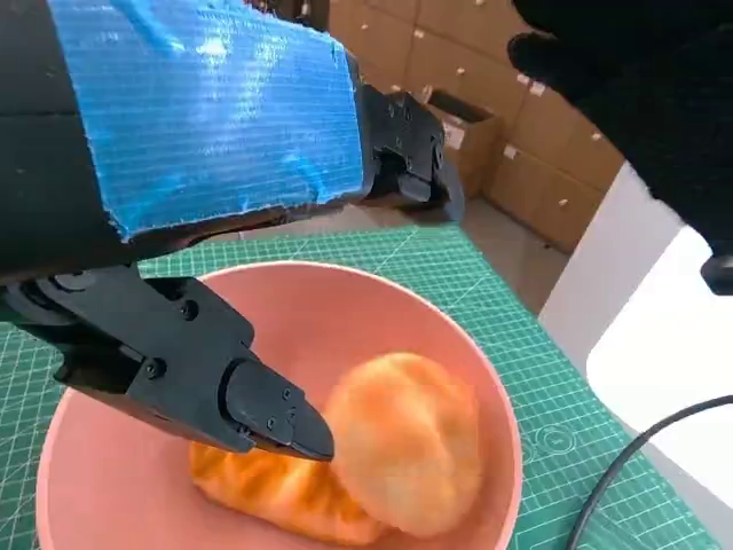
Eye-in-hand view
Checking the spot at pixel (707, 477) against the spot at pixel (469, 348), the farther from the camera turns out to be the spot at pixel (707, 477).
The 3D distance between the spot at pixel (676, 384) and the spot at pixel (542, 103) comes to 113.8 cm.
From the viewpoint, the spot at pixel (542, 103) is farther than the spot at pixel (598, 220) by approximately 77.1 cm.
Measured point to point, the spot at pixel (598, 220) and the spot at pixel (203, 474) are 81.5 cm apart.
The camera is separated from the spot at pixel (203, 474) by 21.9 cm.
